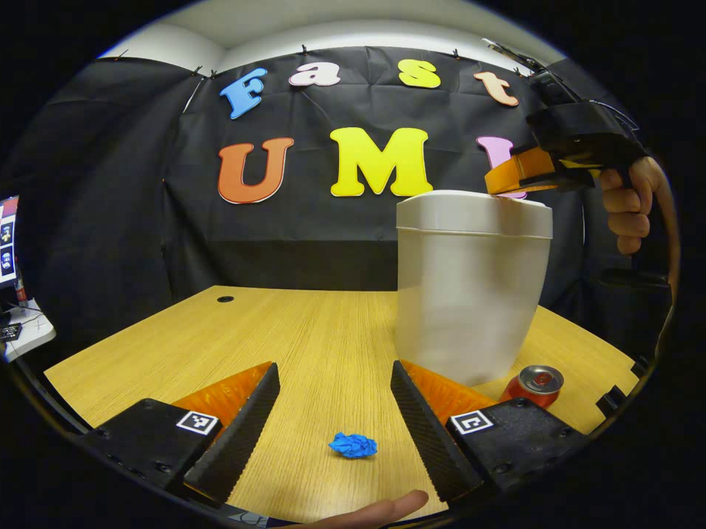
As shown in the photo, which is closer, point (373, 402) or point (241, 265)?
point (373, 402)

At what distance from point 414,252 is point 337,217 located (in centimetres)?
45.2

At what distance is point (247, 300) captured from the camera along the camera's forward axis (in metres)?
0.58

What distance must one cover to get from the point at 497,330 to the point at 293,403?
0.27 meters

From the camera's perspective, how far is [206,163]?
649 mm

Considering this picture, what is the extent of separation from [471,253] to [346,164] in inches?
23.32

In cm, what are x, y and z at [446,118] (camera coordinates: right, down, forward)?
(34.9, -60.3, 64.8)

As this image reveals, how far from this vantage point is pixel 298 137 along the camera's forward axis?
2.192ft

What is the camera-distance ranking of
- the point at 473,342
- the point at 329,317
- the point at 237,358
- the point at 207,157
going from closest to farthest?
1. the point at 473,342
2. the point at 237,358
3. the point at 329,317
4. the point at 207,157

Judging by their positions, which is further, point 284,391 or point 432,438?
point 284,391

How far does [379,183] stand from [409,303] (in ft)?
1.68

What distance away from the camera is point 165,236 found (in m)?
0.65

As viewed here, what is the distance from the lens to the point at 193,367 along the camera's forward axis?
0.27 meters

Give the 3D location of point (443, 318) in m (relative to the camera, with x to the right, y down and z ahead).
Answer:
(0.099, 0.065, 0.234)

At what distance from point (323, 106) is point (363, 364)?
893mm

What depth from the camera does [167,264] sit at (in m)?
0.67

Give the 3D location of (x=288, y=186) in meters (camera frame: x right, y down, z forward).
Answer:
(-0.197, -0.277, 0.677)

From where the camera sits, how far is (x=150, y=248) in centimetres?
59.8

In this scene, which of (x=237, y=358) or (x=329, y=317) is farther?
(x=329, y=317)

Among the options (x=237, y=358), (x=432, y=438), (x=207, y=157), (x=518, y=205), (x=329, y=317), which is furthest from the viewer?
(x=207, y=157)

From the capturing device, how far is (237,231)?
2.227 feet

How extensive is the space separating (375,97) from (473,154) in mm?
426

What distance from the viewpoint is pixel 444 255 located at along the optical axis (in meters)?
0.22
